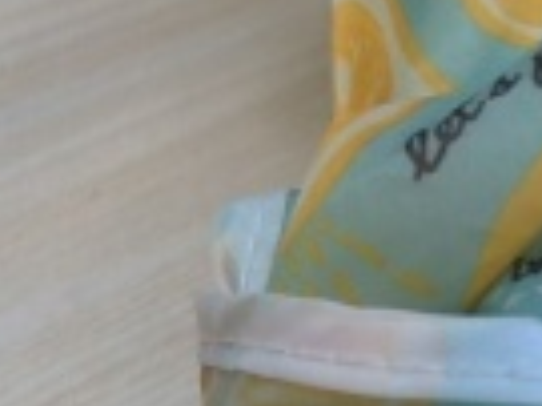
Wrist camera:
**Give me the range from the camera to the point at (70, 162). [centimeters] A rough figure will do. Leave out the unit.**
18

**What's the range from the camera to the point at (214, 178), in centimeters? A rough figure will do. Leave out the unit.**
18

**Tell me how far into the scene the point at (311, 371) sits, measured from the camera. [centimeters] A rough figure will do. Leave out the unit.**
9

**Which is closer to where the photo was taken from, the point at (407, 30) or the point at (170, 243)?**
point at (407, 30)

